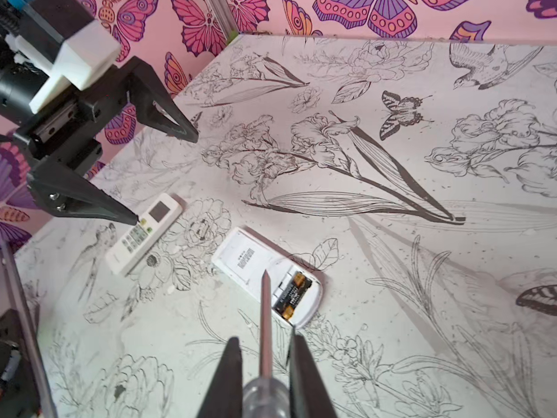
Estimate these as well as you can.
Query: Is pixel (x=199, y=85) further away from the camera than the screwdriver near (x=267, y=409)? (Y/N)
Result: Y.
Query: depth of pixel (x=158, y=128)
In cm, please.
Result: Approx. 30.6 cm.
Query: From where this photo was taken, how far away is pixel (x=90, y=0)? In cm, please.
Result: Approx. 57.9 cm.
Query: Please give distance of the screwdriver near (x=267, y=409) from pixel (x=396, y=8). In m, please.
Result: Approx. 0.614 m.
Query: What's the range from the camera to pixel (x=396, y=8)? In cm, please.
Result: Approx. 51.5 cm.
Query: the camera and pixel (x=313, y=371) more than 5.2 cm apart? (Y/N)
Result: Y.
